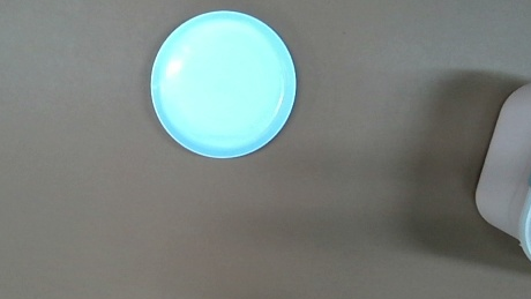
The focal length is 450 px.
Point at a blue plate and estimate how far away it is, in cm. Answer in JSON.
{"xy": [222, 70], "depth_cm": 58.4}
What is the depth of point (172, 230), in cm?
62.4
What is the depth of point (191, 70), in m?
0.585
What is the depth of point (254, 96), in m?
0.588
